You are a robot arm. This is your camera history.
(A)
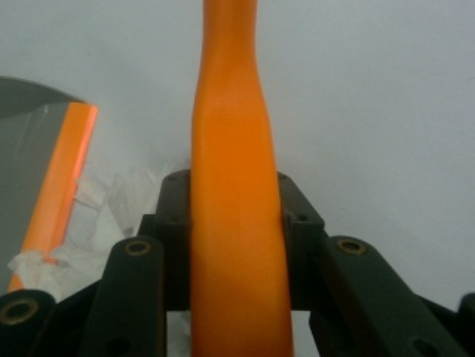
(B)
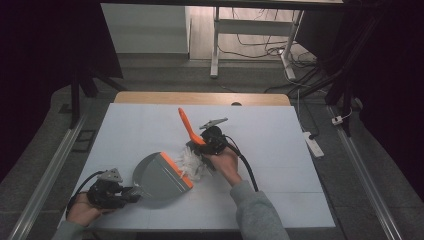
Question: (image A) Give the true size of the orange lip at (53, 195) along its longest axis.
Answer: 9.1 cm.

